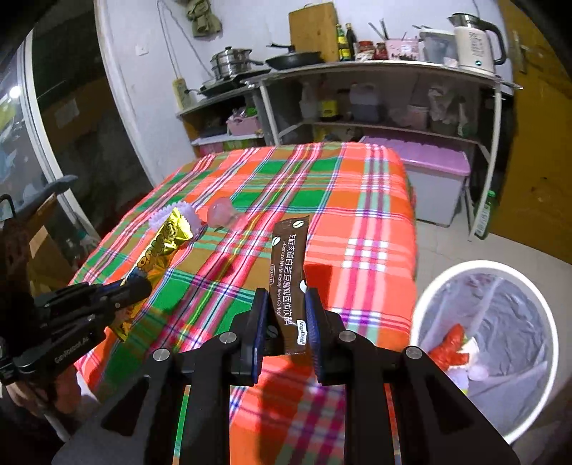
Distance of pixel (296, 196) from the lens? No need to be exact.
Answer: 32 centimeters
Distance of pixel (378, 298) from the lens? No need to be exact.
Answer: 17 centimeters
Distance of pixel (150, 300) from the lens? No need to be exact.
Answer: 23 centimeters
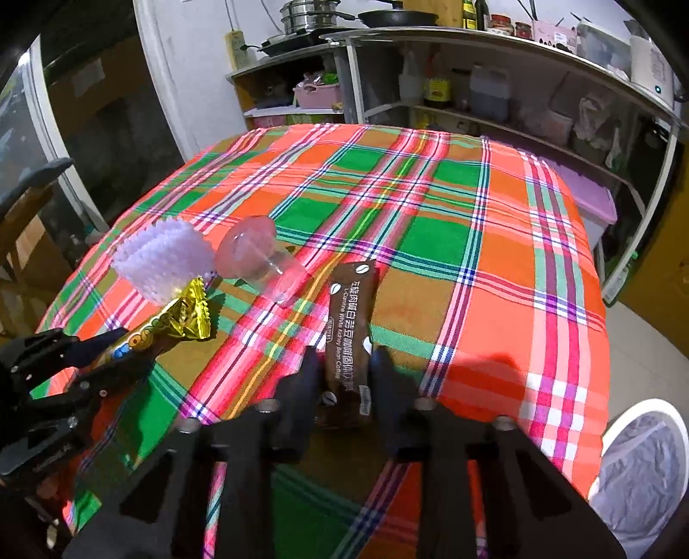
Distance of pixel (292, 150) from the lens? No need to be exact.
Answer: 31 centimeters
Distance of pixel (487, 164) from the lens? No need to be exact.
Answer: 23 centimeters
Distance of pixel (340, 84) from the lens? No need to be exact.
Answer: 71 centimeters
